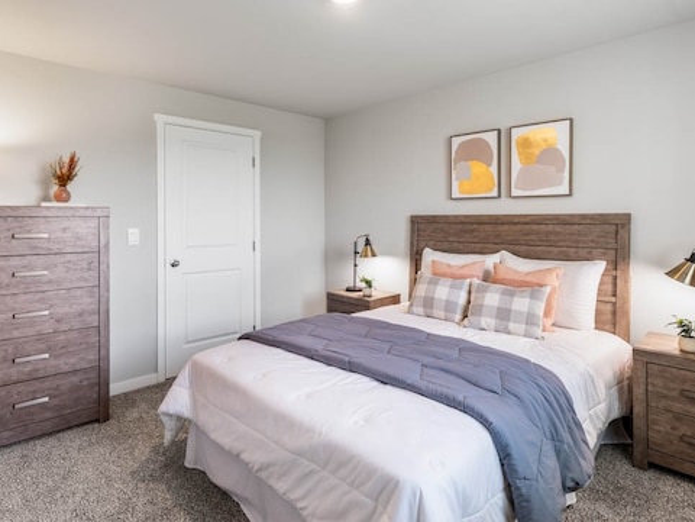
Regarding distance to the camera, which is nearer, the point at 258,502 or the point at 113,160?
the point at 258,502

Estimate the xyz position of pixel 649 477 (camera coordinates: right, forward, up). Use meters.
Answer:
(1.51, 2.25, -1.08)

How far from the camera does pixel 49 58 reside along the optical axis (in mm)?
3008

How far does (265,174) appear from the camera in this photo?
4302 mm

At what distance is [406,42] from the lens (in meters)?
2.77

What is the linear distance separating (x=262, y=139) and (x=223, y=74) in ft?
3.10

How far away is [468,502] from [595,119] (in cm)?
254

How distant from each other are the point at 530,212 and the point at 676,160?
2.90 feet

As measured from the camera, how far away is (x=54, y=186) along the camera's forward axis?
10.2ft

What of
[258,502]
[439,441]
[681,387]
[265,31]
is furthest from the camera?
[265,31]

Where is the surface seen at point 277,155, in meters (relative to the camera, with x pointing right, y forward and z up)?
(-0.68, 4.38, 1.02)

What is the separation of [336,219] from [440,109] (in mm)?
1551

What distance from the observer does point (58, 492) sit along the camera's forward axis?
85.6 inches

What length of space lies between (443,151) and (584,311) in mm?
1674

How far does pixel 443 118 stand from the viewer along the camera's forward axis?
144 inches

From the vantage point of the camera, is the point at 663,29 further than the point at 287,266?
No

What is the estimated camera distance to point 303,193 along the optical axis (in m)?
4.62

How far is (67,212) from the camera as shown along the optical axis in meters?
2.73

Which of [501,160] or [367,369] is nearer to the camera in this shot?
[367,369]

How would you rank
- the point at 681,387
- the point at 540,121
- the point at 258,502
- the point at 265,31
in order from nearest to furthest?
the point at 258,502 → the point at 681,387 → the point at 265,31 → the point at 540,121

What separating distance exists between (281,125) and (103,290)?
2.33m

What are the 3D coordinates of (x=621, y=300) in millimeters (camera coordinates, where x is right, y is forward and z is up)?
(1685, 2761, -245)

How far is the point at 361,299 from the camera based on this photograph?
3821 millimetres
